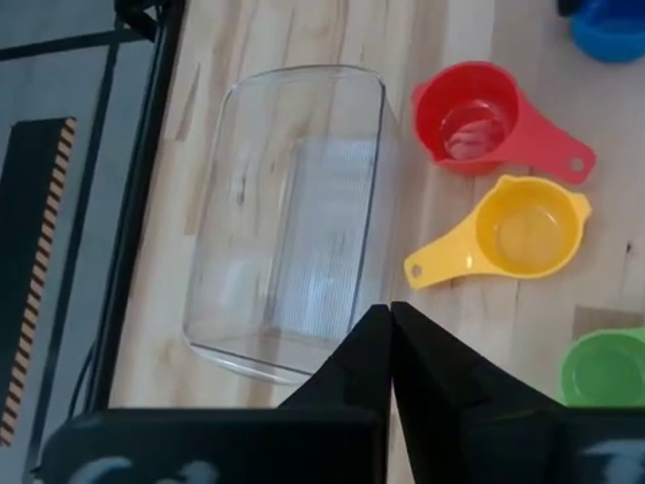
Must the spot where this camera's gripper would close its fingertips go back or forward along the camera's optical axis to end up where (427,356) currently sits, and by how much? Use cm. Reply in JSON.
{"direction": "back", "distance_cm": 3.5}

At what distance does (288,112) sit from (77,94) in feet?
6.754

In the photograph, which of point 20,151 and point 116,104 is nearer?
point 116,104

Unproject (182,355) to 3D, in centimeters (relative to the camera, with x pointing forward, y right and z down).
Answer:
(50.0, -15.8, 12.9)

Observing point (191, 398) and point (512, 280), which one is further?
point (191, 398)

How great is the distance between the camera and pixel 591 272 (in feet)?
1.076

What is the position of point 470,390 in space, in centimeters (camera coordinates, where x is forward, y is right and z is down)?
(6.1, 2.1, 2.1)

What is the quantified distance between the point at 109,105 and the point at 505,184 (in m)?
2.079

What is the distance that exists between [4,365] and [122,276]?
201.0 cm

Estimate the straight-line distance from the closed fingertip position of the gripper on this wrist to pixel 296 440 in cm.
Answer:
7.6

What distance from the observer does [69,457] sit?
37 mm

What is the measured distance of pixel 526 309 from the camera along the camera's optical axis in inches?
13.59

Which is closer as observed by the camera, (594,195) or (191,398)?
(594,195)

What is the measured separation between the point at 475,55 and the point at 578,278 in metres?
0.222

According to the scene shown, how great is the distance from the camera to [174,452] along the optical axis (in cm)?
3.6

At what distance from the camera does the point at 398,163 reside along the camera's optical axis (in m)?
0.414

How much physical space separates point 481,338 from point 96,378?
44.9 cm

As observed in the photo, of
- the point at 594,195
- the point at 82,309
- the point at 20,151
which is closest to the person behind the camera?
the point at 594,195

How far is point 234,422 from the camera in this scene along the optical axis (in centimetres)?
3.5

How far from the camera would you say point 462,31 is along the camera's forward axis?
40.9cm

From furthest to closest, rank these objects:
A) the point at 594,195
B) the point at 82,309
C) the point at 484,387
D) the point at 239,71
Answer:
the point at 82,309, the point at 239,71, the point at 594,195, the point at 484,387

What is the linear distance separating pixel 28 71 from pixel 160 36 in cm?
227.7

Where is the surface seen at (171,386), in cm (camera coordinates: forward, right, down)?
(50.0, -17.0, 16.4)

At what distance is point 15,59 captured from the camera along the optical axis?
2.420m

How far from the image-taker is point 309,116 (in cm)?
47.2

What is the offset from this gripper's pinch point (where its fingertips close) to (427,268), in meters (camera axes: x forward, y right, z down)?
(0.242, 0.070, 0.001)

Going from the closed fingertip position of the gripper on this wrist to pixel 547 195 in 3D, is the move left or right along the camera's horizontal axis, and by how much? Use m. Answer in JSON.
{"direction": "right", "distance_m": 0.157}
